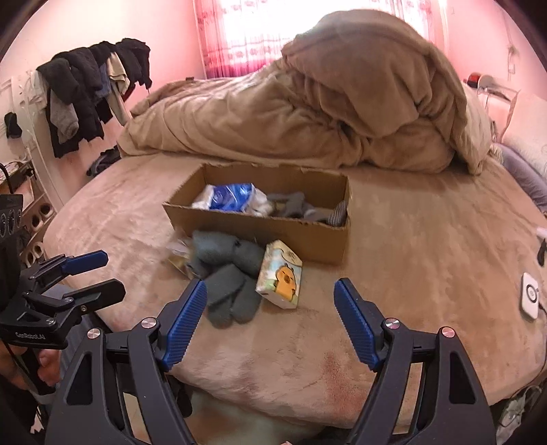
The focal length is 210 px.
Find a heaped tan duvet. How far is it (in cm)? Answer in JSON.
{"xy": [358, 88], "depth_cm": 29.9}
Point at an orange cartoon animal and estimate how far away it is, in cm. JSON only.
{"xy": [285, 284], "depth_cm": 21.1}
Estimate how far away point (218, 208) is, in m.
0.281
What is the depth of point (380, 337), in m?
0.066
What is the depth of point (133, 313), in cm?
23.0
